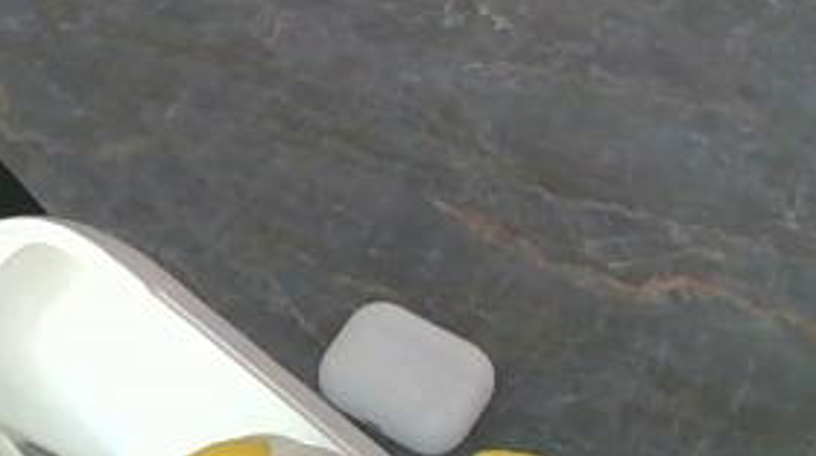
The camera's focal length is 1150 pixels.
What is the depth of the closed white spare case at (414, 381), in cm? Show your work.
Real span ≈ 5.9 cm
Endpoints: (337, 337), (479, 419)
Apparent span = √((479 - 337)² + (419 - 337)²) = 164 px
Depth = focal length · real span / apparent span = 1150 · 5.9 / 164 = 41.4 cm
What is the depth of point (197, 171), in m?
0.50
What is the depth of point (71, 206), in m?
0.49
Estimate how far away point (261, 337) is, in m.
0.44
